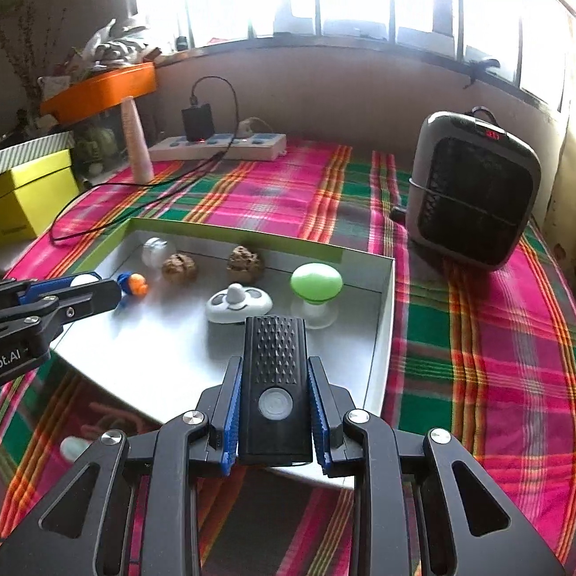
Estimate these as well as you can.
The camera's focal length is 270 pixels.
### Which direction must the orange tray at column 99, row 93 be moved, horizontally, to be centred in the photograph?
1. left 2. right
2

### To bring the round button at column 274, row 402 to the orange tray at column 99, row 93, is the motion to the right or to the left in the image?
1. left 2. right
1

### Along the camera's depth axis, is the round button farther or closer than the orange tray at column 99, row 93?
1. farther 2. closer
2

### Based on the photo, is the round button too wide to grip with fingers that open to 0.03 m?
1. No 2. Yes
1

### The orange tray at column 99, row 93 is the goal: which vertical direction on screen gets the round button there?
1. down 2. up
2

